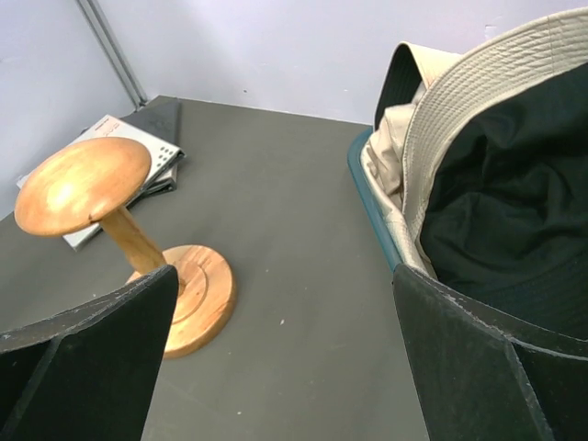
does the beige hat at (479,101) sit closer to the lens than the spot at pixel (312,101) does yes
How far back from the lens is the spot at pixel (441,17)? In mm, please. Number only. 477
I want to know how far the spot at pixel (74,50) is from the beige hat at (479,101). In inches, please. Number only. 32.0
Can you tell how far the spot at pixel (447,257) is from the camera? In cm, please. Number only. 35.0
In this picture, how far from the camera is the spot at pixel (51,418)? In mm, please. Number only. 70
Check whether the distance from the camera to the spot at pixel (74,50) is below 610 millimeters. no
